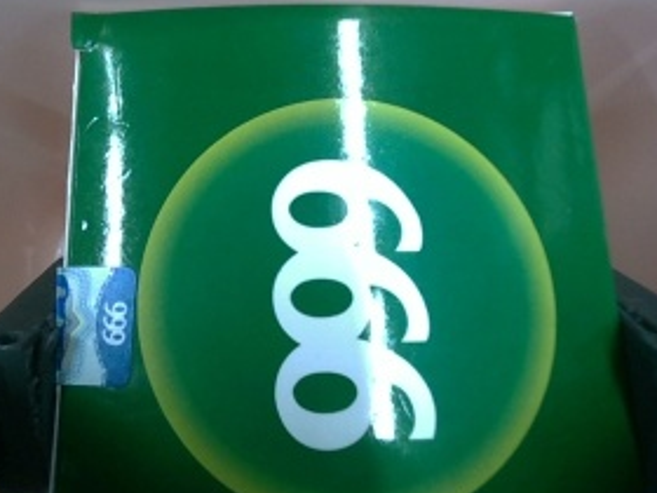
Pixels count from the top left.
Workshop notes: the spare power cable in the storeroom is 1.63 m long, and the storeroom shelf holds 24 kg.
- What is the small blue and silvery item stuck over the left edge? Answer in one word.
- Sticker
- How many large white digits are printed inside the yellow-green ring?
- Three digits
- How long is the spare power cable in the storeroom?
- The spare power cable is 1.63 m long.
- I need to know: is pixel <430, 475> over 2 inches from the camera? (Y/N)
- Y
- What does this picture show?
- A close-up of a shiny green package with a yellow-green ring, large white digits printed sideways and a small blue seal on its left edge, with dark gripper parts at either side.
